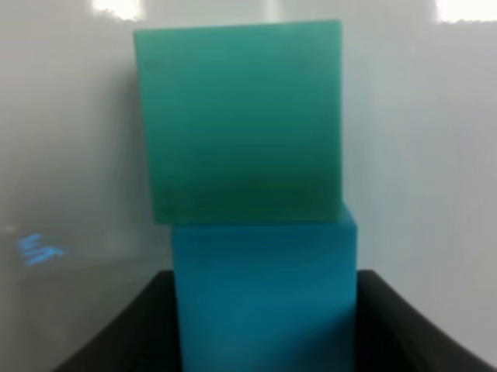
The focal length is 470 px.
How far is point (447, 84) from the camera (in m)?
0.133
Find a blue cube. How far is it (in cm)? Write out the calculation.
Position in the image: (264, 294)
Edge pixels: (176, 294), (356, 294)
Size in the image = 356 - 176 = 180 px
True size ≈ 4.0 cm
Distance = focal length · true size / size in the image = 470 · 4.0 / 180 = 10.4 cm
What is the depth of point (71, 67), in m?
0.127
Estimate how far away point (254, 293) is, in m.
0.104
